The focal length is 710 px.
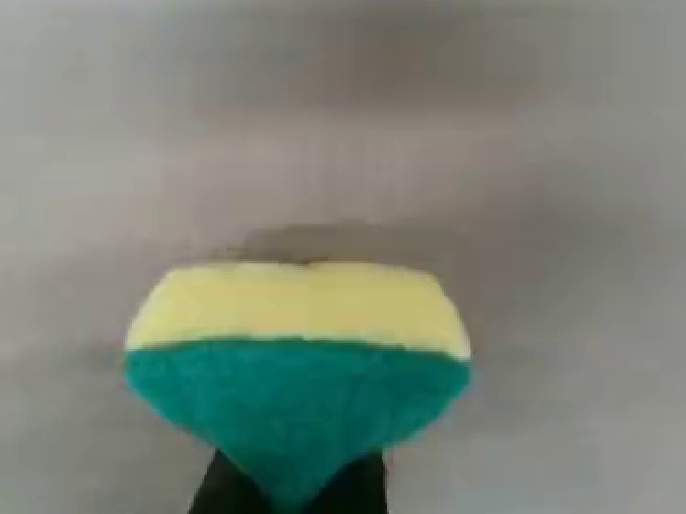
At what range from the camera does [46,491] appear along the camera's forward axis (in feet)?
0.743

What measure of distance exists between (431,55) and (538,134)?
3.2cm

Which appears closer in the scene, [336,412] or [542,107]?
[336,412]

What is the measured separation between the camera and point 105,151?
0.576 ft

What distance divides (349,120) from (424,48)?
0.024 metres

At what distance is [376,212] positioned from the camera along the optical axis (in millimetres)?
181

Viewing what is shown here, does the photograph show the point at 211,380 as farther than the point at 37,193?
No

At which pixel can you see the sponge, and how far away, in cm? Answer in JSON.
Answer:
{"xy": [296, 373], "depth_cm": 13.3}

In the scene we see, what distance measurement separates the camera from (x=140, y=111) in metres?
0.171

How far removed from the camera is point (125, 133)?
173 mm

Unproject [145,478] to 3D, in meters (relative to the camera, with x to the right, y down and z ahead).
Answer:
(-0.062, 0.070, 0.223)

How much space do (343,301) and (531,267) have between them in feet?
0.216

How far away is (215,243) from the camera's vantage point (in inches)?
7.31

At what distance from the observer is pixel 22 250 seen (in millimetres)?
189

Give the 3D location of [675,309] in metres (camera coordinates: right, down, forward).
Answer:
(0.089, 0.014, 0.190)

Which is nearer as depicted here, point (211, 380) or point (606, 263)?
point (211, 380)

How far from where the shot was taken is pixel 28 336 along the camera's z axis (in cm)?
20.1

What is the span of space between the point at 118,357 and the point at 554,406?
0.127 meters
